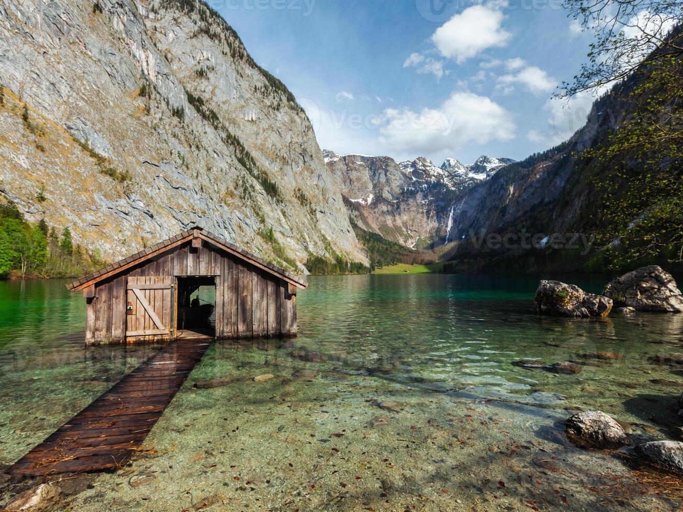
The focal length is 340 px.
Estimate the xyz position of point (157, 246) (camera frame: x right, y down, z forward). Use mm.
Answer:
(-9440, -464, 16917)

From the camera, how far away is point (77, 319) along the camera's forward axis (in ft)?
85.7

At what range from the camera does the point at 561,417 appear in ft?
29.9

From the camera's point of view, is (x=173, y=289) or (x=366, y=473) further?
(x=173, y=289)

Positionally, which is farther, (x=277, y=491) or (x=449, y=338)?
(x=449, y=338)

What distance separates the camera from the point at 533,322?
26.5m

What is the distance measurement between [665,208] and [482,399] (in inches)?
307

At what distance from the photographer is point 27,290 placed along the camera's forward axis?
49661mm

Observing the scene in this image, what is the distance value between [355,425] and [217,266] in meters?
12.4

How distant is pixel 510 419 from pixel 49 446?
35.8 feet

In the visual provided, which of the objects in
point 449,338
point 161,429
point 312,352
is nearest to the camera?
point 161,429

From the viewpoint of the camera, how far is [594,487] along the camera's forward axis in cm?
598

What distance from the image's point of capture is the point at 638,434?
809 centimetres

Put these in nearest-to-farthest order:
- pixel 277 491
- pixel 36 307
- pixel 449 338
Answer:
pixel 277 491
pixel 449 338
pixel 36 307

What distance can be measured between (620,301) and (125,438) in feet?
136

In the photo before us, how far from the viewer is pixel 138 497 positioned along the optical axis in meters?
5.59

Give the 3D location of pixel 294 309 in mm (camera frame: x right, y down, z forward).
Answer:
(-2740, 3092, 19287)

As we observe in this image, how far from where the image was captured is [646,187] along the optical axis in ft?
36.0

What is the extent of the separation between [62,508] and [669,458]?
10634 millimetres

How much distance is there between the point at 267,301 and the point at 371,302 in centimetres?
2742

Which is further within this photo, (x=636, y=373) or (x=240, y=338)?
(x=240, y=338)

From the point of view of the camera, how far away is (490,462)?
6810 mm

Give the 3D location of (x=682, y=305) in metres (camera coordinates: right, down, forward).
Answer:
(30.37, 4.41, 30.60)
